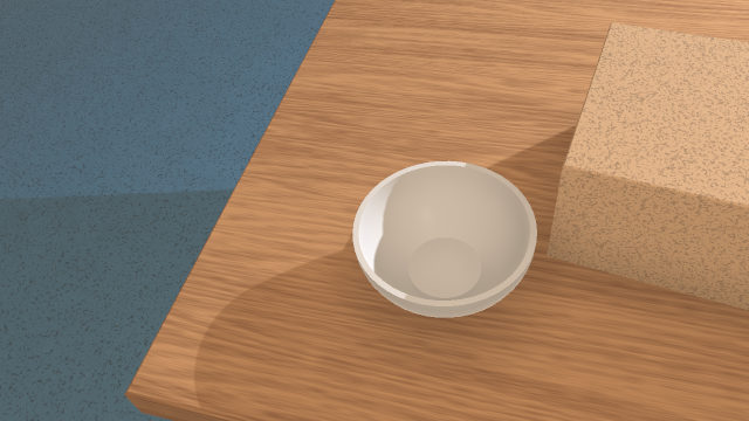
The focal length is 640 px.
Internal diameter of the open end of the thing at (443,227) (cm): 9.7 cm
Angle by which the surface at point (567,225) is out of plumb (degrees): 0°
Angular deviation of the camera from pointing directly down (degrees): 40°
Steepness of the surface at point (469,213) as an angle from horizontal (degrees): 45°
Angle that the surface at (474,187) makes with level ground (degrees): 71°
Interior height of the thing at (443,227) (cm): 4.0 cm
